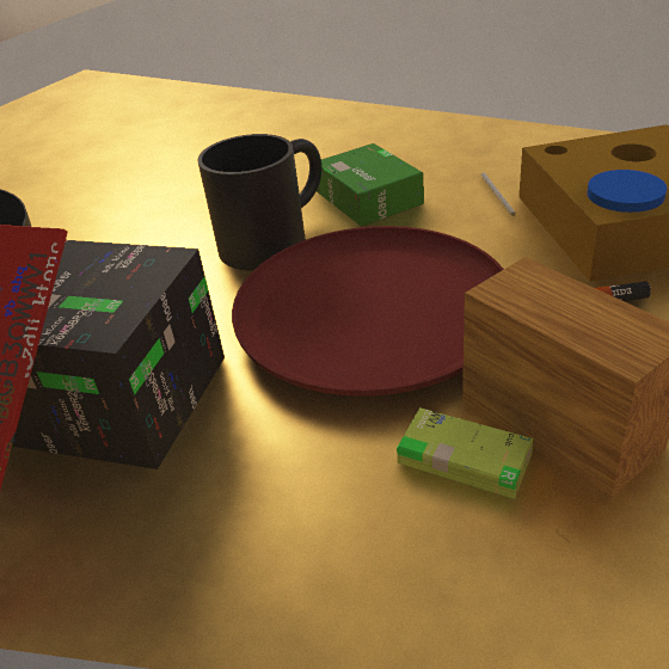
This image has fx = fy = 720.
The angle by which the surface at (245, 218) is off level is 90°.
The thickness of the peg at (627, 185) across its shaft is 2 in.
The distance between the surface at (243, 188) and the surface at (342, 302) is 4 in.
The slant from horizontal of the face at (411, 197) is 90°.
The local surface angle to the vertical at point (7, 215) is 6°.
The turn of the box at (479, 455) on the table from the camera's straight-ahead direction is 59°.
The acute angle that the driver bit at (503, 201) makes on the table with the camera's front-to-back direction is 5°.
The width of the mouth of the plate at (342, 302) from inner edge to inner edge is 7 in.
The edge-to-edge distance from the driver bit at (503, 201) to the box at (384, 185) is 2 in.
